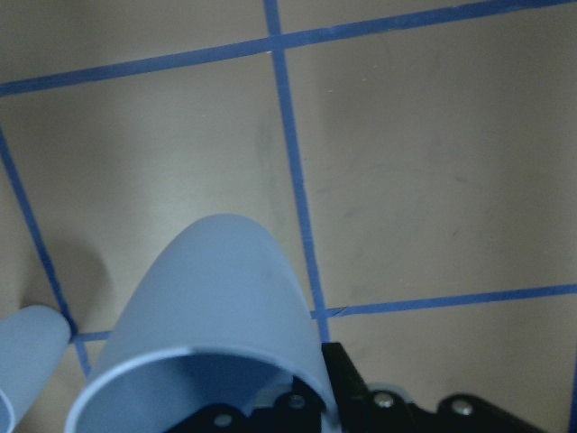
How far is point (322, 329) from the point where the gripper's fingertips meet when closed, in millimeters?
241

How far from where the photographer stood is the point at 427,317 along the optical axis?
0.384 m

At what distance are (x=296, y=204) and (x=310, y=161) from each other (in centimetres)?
3.8

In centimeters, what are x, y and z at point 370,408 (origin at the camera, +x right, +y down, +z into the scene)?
(2.1, 5.0, 11.0)

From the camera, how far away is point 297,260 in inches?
14.61

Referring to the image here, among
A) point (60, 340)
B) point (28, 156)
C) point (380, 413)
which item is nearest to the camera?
point (380, 413)

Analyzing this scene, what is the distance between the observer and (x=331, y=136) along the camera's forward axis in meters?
0.331

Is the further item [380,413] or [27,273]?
[27,273]

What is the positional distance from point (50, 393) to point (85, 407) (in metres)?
0.392

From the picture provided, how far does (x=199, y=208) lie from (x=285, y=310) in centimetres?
23.2

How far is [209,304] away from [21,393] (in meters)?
0.294

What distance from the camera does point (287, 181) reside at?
0.346 m

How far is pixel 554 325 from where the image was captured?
0.379 meters

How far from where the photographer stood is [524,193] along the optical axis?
33.9cm

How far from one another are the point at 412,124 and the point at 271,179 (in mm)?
119

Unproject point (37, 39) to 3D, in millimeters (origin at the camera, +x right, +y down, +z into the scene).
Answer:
(-194, -136, 319)

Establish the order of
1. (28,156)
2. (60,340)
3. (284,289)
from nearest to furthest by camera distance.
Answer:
(284,289)
(28,156)
(60,340)

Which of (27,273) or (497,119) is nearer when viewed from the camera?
(497,119)

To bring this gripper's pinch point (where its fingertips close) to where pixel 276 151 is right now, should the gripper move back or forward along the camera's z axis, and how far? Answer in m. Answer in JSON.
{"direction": "forward", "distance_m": 0.178}

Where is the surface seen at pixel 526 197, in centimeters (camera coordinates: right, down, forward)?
(19.2, -1.6, 34.0)

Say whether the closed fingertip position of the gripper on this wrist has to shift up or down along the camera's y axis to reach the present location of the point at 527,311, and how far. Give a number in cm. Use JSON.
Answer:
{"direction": "down", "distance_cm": 2.8}

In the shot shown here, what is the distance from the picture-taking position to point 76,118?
33.8 cm

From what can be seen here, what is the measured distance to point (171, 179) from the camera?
0.351 meters

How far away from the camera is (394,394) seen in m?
0.117

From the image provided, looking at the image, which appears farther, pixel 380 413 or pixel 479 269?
pixel 479 269

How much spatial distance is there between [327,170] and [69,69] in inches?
8.54

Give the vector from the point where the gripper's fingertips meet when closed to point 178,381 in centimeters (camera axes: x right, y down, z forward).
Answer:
(-5.7, 0.9, 1.0)
